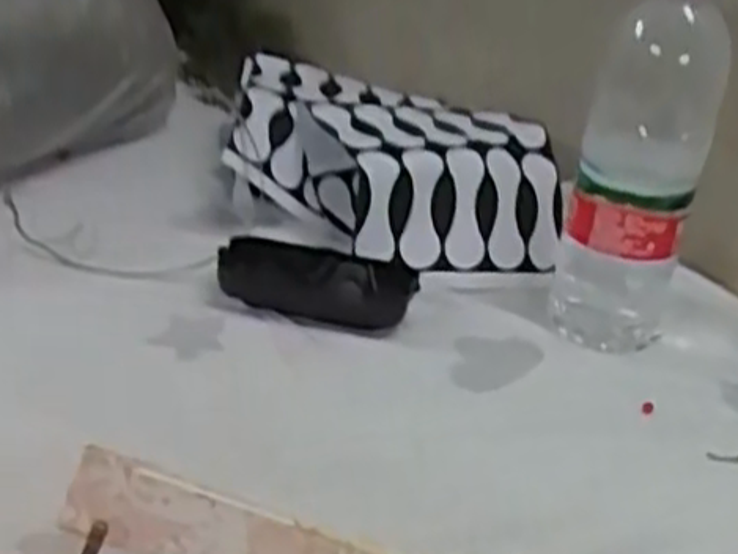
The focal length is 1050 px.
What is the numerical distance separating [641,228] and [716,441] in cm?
12.0

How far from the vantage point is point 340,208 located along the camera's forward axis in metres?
0.724

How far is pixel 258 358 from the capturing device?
0.551 m

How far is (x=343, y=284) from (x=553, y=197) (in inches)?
6.78

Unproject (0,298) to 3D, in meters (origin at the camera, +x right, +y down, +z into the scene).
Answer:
(-0.199, 0.012, 0.568)

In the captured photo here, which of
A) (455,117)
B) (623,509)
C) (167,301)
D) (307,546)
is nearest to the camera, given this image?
(307,546)

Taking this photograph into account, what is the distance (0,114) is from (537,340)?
334 mm

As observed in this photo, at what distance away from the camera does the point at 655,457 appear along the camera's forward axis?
0.517 meters

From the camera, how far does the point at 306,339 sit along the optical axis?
0.566 m

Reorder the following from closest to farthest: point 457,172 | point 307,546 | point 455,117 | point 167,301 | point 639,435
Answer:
point 307,546 < point 639,435 < point 167,301 < point 457,172 < point 455,117

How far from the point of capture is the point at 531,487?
486 mm

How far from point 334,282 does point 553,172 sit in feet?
0.616

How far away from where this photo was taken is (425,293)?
0.610 meters

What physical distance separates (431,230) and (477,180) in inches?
1.98

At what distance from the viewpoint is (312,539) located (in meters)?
0.300

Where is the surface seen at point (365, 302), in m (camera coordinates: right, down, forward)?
(-0.002, 0.015, 0.593)

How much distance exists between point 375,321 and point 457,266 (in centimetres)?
8.5

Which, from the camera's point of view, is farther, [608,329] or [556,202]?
[556,202]

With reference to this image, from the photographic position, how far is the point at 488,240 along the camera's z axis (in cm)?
65.4

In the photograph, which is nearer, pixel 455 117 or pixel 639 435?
pixel 639 435

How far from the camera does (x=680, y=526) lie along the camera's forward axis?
472 millimetres

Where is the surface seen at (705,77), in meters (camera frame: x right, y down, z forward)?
(0.176, -0.104, 0.561)

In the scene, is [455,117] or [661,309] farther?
[455,117]
